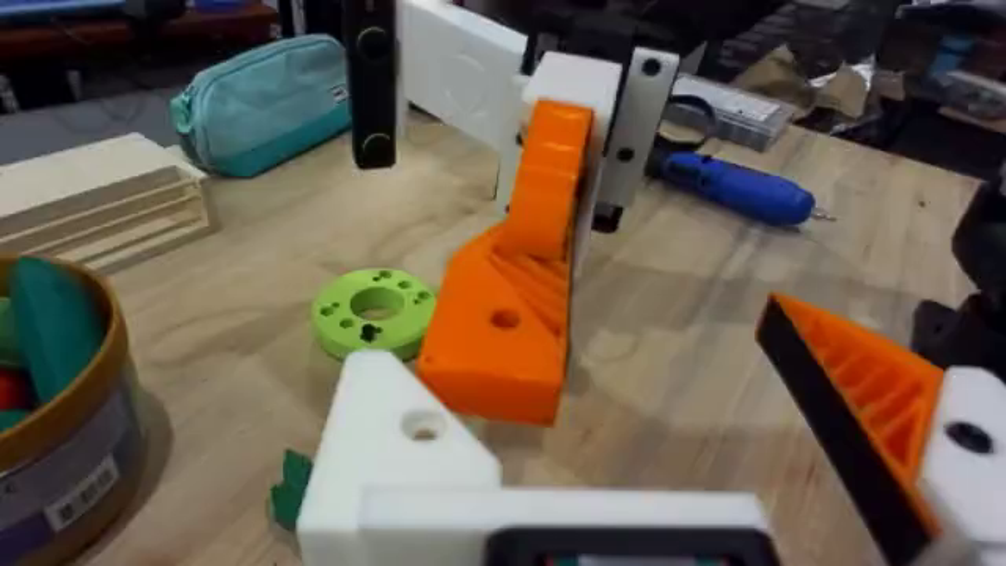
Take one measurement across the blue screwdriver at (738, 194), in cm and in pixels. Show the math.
True size ≈ 4.4 cm
Edges: (733, 210), (747, 169)
Apparent size = √((747 − 733)² + (210 − 169)²) = 43 px
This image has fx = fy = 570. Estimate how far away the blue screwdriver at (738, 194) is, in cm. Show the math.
Distance from the camera = focal length × true size ÷ apparent size = 570 × 4.4 ÷ 43 = 58.3 cm
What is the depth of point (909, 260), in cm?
57.2
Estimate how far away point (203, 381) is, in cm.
36.0
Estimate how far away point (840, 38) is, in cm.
155.4
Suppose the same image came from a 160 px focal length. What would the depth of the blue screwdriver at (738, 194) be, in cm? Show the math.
Distance from the camera = focal length × true size ÷ apparent size = 160 × 4.4 ÷ 43 = 16.4 cm
